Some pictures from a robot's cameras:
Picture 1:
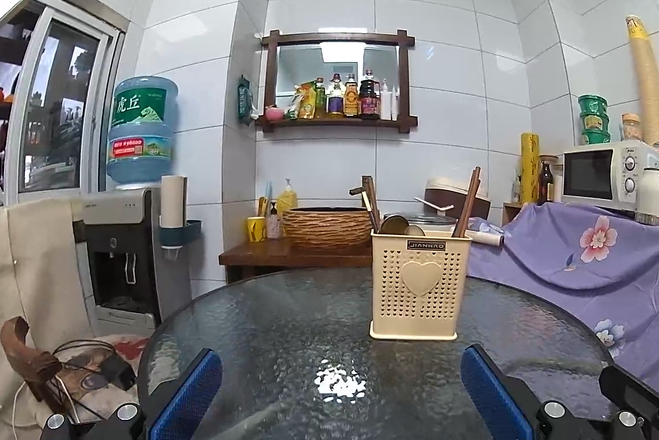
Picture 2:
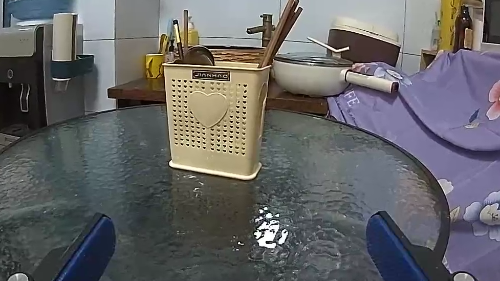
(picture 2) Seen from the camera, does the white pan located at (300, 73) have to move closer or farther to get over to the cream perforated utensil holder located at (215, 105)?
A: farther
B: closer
B: closer
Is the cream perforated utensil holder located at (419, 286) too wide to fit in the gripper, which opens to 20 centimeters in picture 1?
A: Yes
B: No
B: No
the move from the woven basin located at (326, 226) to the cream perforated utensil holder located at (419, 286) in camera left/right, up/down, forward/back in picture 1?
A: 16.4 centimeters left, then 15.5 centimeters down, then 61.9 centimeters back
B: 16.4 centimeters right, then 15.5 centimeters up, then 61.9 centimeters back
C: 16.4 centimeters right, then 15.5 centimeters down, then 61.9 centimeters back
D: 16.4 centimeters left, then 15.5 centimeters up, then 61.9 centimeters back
C: 16.4 centimeters right, then 15.5 centimeters down, then 61.9 centimeters back
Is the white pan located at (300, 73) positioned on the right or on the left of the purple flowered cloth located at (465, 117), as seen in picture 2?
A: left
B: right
A: left
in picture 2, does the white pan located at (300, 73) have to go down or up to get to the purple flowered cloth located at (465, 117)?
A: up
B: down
B: down
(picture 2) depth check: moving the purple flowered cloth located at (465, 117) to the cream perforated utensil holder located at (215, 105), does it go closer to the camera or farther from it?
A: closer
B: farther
A: closer
